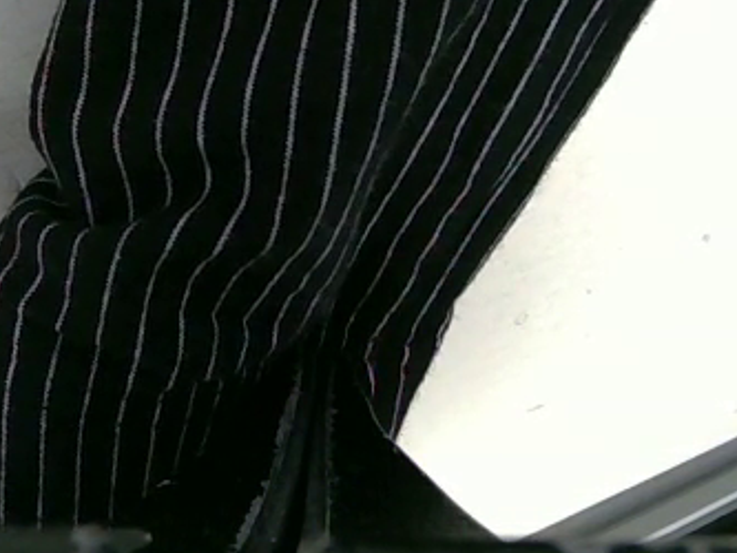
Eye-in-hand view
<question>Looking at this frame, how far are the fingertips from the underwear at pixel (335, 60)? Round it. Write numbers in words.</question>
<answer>five centimetres</answer>
